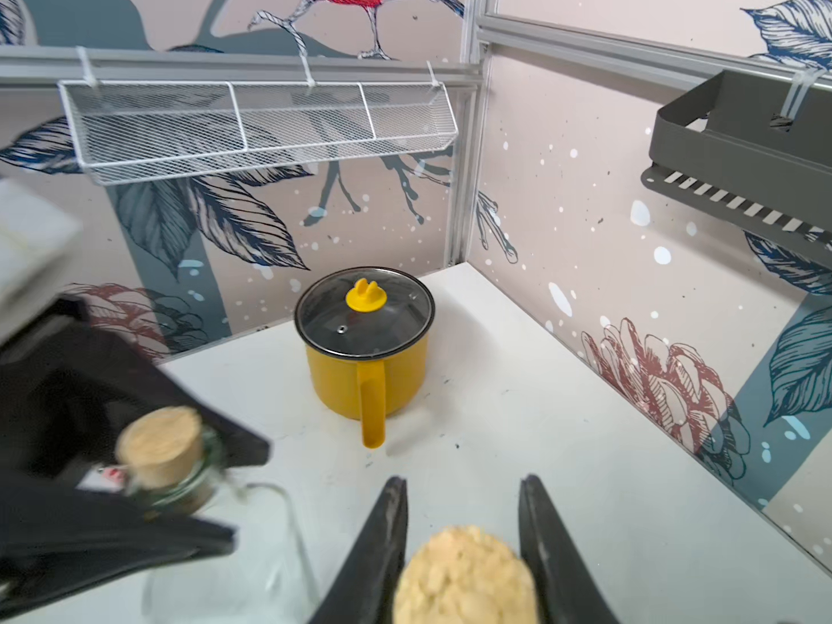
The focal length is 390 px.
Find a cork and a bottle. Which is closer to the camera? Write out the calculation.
Cork: pixel (159, 444), depth ≈ 13.4 cm
Bottle: pixel (255, 584), depth ≈ 36.0 cm
Depths: 13.4 < 36.0
Closer to the camera: cork
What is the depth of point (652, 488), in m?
0.476
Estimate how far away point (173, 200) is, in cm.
52.0
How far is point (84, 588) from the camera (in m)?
0.132
